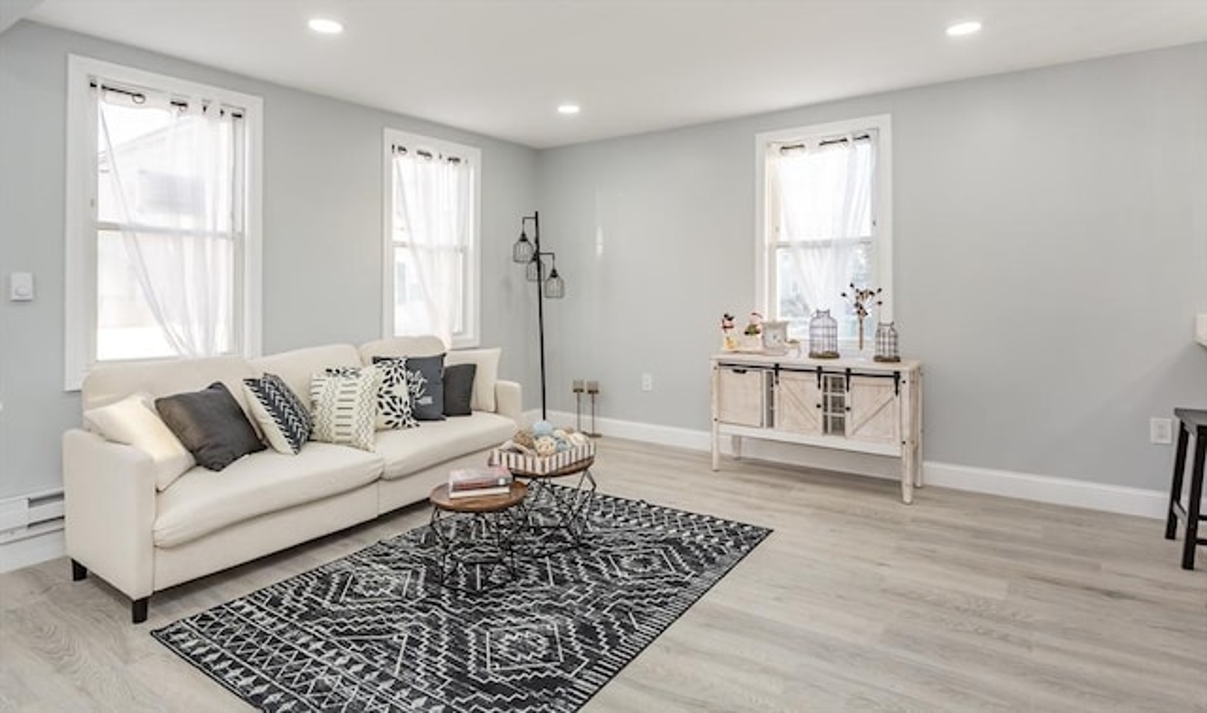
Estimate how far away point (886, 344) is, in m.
4.20
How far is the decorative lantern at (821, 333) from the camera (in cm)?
445.3
